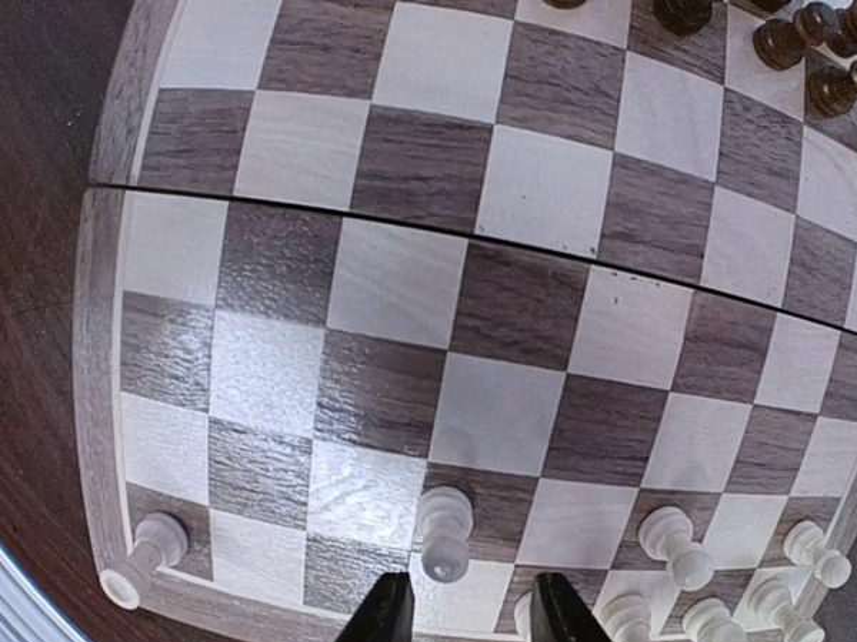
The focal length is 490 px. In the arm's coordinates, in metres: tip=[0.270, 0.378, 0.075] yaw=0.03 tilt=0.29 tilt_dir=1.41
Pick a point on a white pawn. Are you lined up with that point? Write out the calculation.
White pawn: pixel (160, 545)
Spot straight below the gripper: (468, 569)
Error right in the image ≈ -0.089 m
Error up in the image ≈ -0.007 m (as if seen from straight overhead; perspective puts the point's pixel above the landing spot)
Image right, in the arm's axes = (cos(yaw), sin(yaw)) = (cos(0.03), sin(0.03)) = (1.000, 0.030)
Image up, in the arm's axes = (-sin(yaw), cos(yaw)) = (-0.030, 1.000)
Move = error right · image right + error up · image up = -0.089 · (1.000, 0.030) + (-0.007) · (-0.030, 1.000) = (-0.089, -0.010) m
Target = tip + move = (0.270, 0.378) + (-0.089, -0.010) = (0.181, 0.368) m
Distance to move = √((-0.089)² + (-0.010)²) = 0.090 m
Lined up (within 0.02 m)? 0.090 ≥ 0.02, so no
